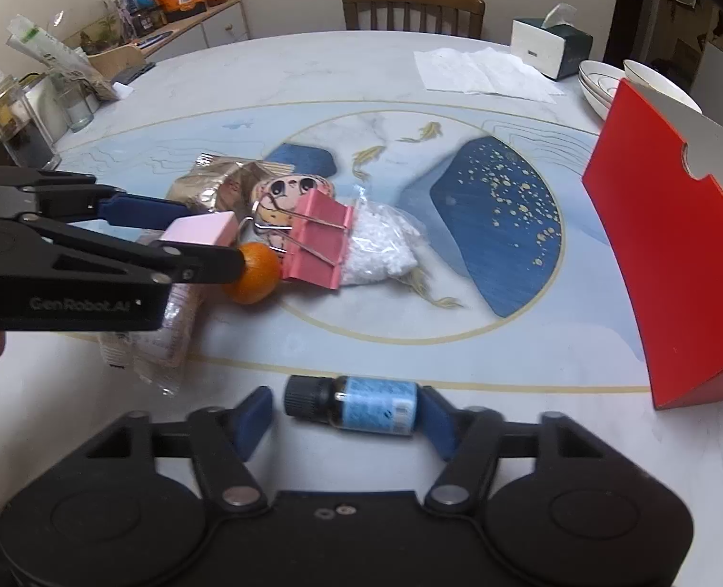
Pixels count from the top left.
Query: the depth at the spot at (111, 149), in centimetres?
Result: 34.5
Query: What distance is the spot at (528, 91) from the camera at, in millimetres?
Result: 356
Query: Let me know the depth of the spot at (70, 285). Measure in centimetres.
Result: 7.3
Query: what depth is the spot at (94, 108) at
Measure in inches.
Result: 17.2
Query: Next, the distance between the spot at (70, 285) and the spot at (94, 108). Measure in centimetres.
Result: 63.6
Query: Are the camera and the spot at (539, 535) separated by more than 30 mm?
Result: yep
